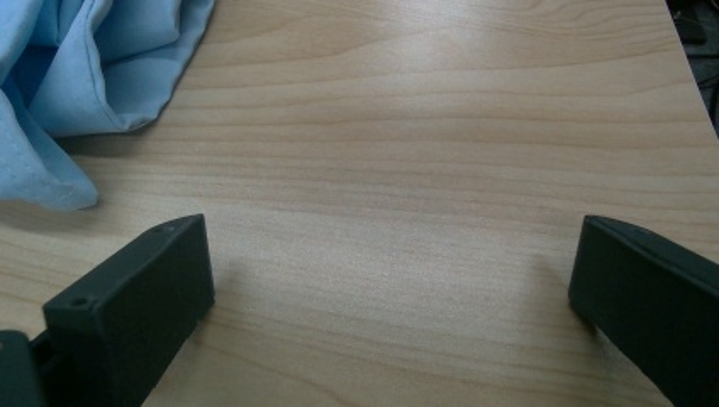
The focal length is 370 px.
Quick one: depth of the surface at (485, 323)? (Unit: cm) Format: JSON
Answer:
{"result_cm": 9.4}
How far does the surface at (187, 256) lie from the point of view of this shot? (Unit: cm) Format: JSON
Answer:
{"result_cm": 7.3}
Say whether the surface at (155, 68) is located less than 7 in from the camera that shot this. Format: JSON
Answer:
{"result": true}
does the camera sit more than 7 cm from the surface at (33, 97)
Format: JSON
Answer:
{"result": true}
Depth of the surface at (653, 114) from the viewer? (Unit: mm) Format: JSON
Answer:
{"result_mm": 125}
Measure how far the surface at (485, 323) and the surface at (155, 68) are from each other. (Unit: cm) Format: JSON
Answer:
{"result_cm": 13.3}
